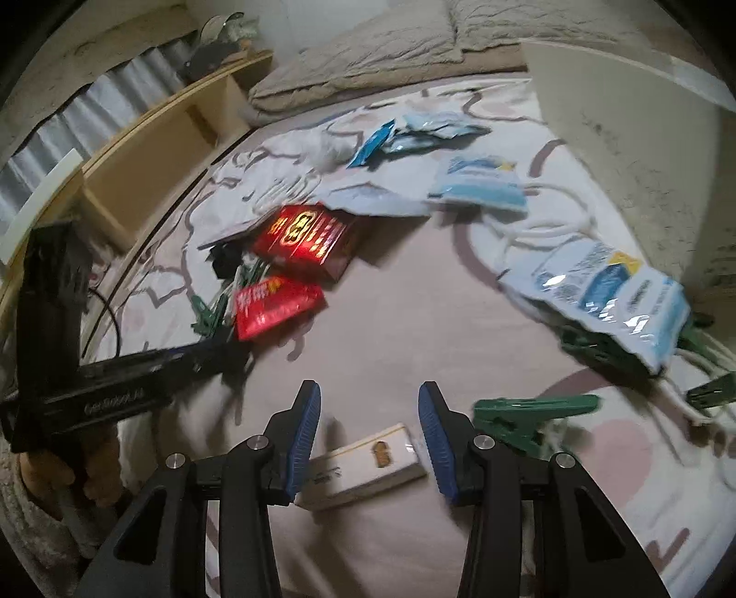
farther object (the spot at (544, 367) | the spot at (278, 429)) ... The spot at (544, 367).
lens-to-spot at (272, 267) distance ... 23.5 cm.
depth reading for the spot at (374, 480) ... 9.5 cm.
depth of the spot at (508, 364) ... 11.9 cm.
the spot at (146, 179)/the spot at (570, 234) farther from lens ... The spot at (146, 179).
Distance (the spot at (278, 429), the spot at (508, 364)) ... 10.0 cm.
